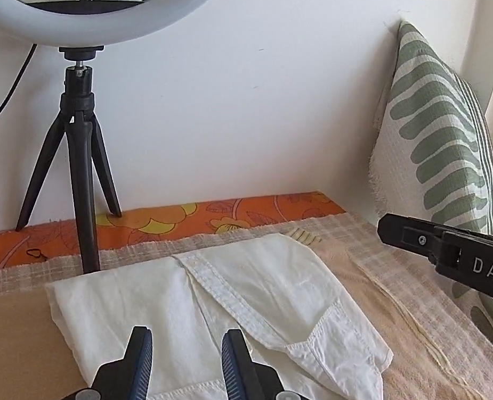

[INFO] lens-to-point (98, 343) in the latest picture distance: 19 centimetres
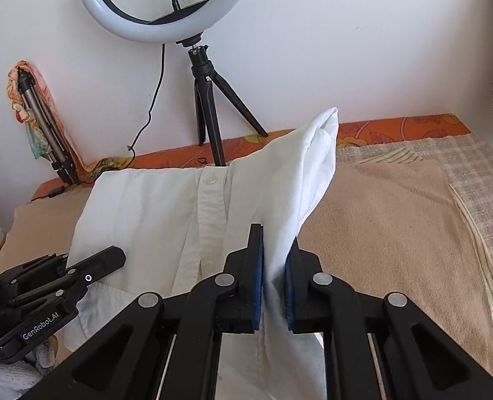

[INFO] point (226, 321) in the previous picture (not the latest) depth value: 25 centimetres
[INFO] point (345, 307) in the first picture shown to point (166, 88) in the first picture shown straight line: 30 centimetres
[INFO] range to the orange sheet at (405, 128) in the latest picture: 36 centimetres
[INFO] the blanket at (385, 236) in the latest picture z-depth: 23 centimetres
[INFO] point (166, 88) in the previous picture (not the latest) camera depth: 35 centimetres
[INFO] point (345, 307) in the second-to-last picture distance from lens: 30 centimetres
